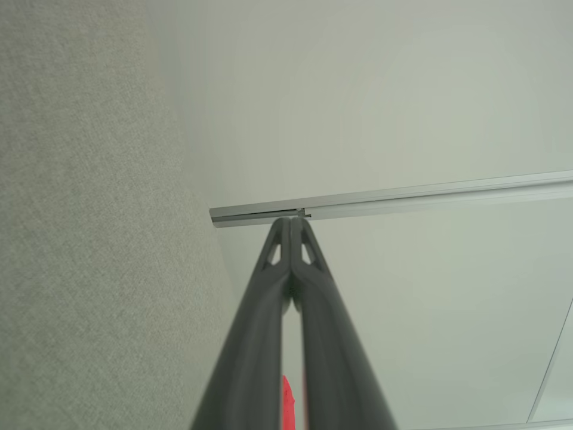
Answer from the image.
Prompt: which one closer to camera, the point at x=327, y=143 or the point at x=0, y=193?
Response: the point at x=0, y=193

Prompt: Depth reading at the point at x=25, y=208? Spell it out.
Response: sixteen centimetres

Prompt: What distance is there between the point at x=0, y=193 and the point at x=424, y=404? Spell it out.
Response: one hundred thirty-seven centimetres

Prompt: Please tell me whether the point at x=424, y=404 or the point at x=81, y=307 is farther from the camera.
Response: the point at x=424, y=404

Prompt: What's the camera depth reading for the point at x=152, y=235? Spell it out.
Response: twenty-eight centimetres

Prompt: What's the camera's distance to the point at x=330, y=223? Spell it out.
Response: seventy-nine centimetres

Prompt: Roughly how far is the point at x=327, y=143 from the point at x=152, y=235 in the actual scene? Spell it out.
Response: fifty centimetres

